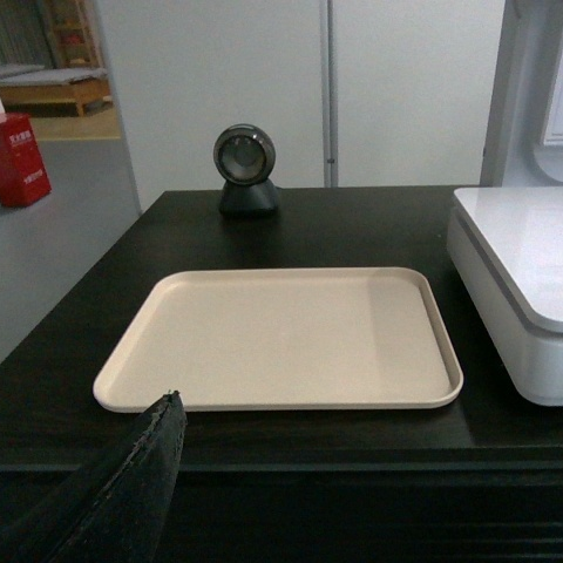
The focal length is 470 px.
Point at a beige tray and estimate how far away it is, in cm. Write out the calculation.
Location: (336, 337)
Endpoints: (119, 342), (447, 337)
Size in pixels = √((447 − 119)² + (342 − 337)²) = 328 px
Actual size ≈ 30.7 cm
Distance = focal length × actual size / size in pixels = 470 × 30.7 / 328 = 44.0 cm
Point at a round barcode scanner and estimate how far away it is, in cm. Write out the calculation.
Location: (244, 149)
Endpoints: (242, 124), (249, 216)
Size in pixels = √((249 − 242)² + (216 − 124)²) = 92 px
Actual size ≈ 13.6 cm
Distance = focal length × actual size / size in pixels = 470 × 13.6 / 92 = 69.5 cm
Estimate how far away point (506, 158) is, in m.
0.622
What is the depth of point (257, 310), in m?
0.503
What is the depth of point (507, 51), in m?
0.591
